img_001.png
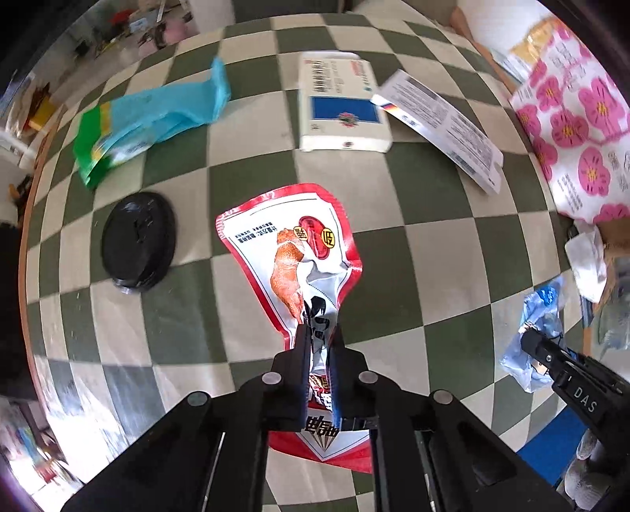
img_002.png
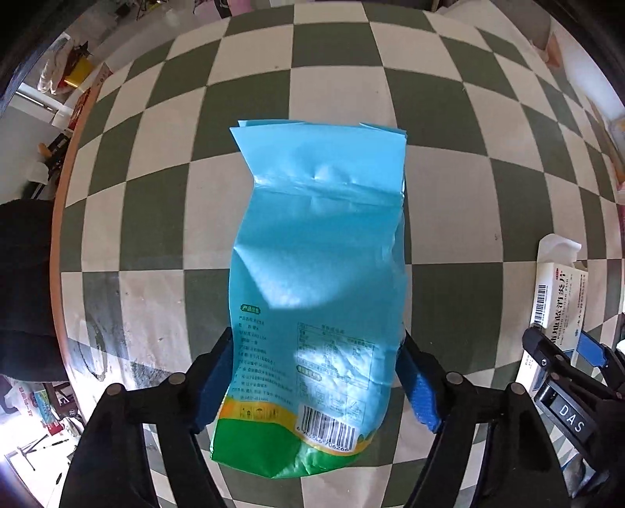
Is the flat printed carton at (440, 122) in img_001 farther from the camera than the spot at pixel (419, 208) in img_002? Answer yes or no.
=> Yes
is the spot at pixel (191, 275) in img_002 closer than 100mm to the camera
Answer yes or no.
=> No
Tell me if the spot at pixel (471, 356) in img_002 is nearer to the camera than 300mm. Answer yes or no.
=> Yes
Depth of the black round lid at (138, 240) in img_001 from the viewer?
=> Roughly 173mm
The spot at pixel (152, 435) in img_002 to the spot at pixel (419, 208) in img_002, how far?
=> Roughly 350mm
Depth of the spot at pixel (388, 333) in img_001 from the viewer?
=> Roughly 178mm
